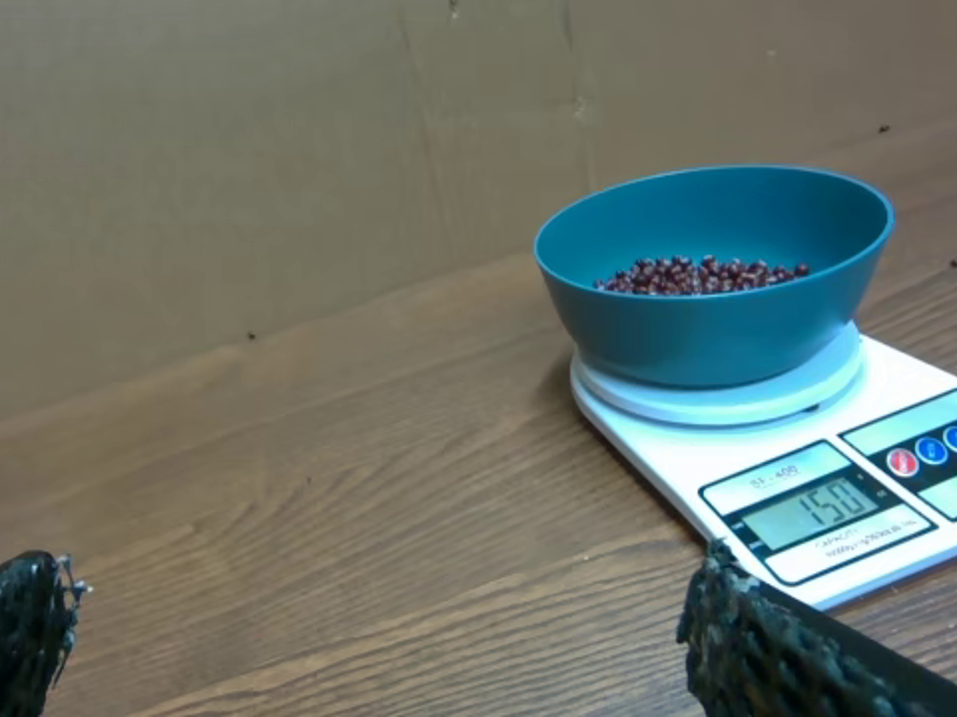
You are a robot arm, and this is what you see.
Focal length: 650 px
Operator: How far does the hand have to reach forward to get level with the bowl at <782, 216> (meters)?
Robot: 0.301 m
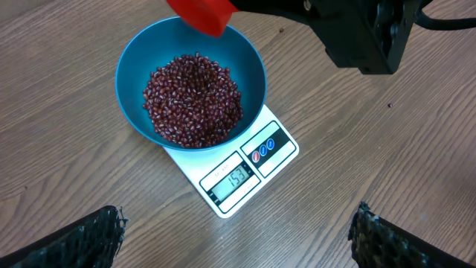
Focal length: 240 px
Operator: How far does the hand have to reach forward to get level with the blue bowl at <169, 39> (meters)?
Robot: 0.262 m
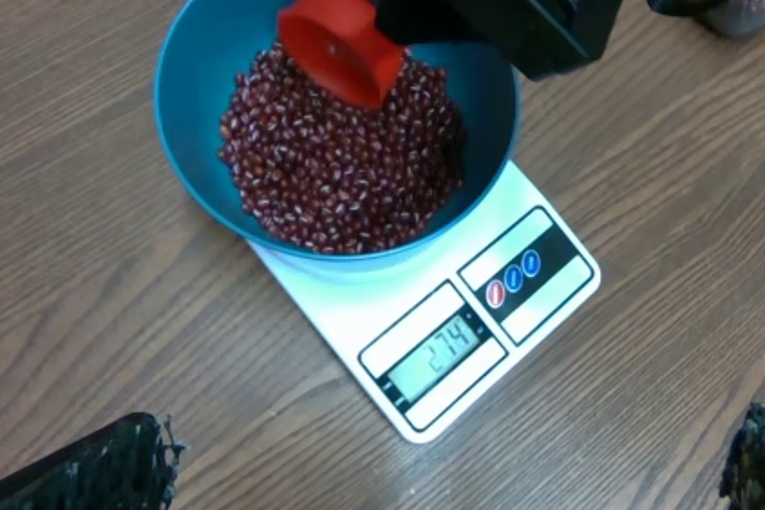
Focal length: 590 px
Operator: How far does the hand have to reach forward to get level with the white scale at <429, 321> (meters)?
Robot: 0.204 m
